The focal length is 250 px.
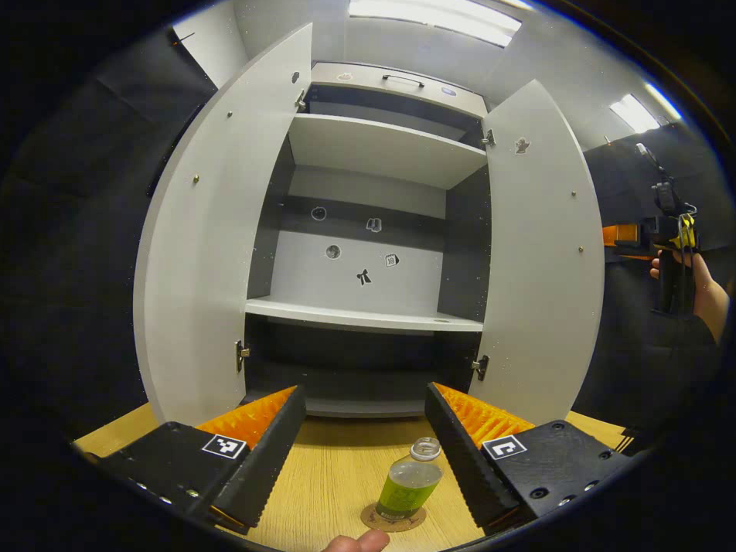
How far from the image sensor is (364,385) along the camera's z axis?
555 mm

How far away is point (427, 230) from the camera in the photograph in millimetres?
712

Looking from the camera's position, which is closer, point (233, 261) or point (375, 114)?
point (233, 261)

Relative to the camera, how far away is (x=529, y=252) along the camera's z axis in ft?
1.18

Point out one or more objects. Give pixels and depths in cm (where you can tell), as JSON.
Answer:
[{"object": "coaster", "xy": [393, 519]}, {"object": "table", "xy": [330, 477]}, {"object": "cabinet", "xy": [369, 268], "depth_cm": 69.1}, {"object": "bottle", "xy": [409, 488]}]

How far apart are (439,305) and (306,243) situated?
43.0 cm

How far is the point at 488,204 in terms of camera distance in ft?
1.64

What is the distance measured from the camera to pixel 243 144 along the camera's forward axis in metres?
0.24

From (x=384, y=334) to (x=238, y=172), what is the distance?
0.58 m

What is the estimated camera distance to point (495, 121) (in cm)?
42.4

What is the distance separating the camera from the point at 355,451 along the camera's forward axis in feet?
1.45

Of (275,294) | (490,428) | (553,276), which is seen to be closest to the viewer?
(490,428)

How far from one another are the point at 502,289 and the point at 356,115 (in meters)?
0.62

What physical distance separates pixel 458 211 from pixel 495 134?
10.70 inches

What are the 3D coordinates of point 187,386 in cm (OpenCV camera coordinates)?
(-18.2, 12.4, 17.7)

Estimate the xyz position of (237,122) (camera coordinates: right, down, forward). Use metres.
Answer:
(-0.147, -0.196, 0.199)

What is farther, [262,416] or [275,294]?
[275,294]

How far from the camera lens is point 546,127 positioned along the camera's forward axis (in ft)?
0.90
